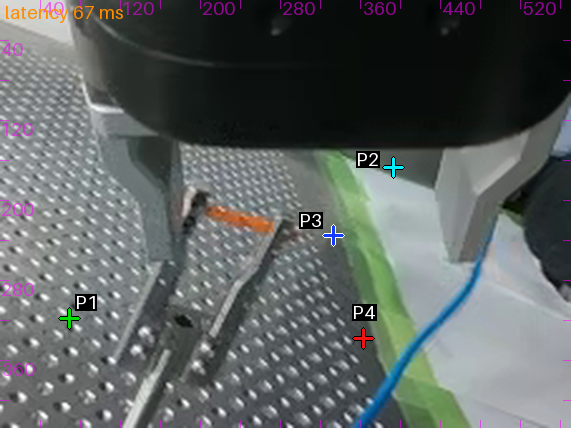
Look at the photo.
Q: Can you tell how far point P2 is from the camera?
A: roughly 92.9 cm
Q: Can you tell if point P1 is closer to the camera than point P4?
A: yes
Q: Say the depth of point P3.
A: roughly 66.2 cm
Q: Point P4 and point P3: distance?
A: roughly 15.3 cm
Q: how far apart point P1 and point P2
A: roughly 58.6 cm
